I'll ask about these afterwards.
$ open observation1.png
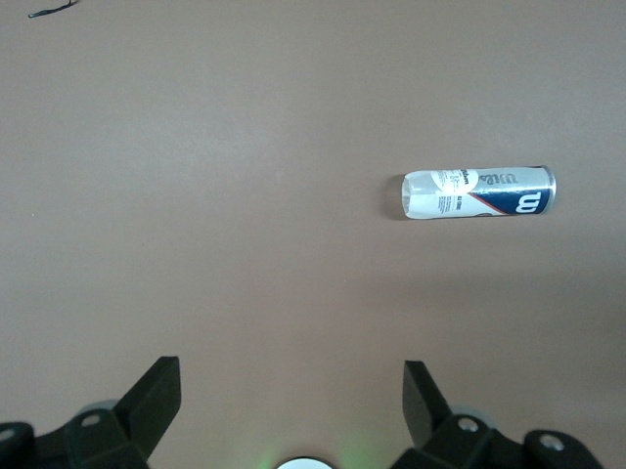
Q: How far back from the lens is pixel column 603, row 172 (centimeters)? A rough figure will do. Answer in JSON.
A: {"answer_cm": 62}
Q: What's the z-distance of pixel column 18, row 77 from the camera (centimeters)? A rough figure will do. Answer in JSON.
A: {"answer_cm": 62}
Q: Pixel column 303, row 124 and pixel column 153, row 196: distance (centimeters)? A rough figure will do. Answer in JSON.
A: {"answer_cm": 28}
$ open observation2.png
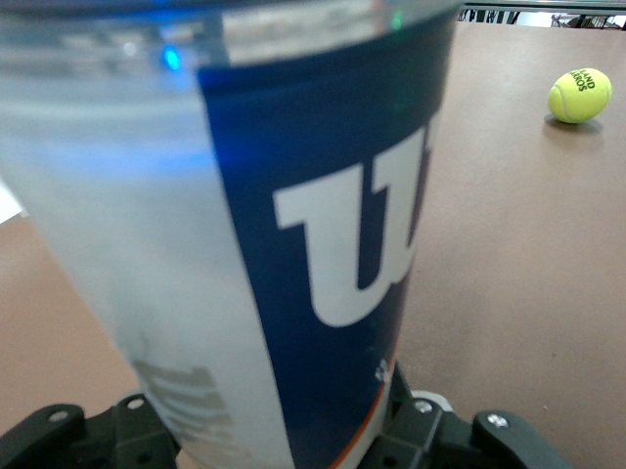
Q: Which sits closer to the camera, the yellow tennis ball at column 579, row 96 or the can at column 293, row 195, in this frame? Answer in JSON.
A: {"answer": "can"}
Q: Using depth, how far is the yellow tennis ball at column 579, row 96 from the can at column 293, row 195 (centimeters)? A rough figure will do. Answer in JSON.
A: {"answer_cm": 54}
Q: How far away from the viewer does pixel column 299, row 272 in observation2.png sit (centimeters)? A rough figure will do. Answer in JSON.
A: {"answer_cm": 7}
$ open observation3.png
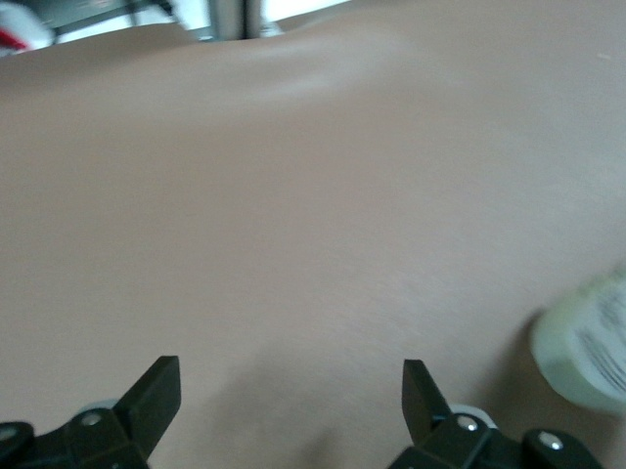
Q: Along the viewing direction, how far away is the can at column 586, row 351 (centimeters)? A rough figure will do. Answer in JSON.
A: {"answer_cm": 19}
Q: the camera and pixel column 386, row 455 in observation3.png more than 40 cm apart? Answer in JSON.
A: {"answer": false}
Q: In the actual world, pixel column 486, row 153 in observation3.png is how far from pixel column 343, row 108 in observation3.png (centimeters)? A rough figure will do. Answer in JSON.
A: {"answer_cm": 12}
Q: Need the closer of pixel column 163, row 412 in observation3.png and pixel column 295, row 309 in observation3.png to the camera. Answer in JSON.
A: {"answer": "pixel column 163, row 412 in observation3.png"}
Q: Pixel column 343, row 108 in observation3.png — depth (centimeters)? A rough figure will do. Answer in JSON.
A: {"answer_cm": 31}
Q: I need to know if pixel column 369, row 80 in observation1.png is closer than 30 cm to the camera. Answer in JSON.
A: {"answer": false}
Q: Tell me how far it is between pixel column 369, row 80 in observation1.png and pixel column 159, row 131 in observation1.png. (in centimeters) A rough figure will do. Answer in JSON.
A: {"answer_cm": 36}
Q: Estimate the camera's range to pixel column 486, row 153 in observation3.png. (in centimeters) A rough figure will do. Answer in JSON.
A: {"answer_cm": 31}
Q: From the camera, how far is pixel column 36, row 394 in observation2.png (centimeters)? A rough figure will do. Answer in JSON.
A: {"answer_cm": 23}
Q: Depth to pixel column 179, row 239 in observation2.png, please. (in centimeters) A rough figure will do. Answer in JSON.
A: {"answer_cm": 7}
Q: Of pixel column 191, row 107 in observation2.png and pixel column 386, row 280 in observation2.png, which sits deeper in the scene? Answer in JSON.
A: {"answer": "pixel column 386, row 280 in observation2.png"}
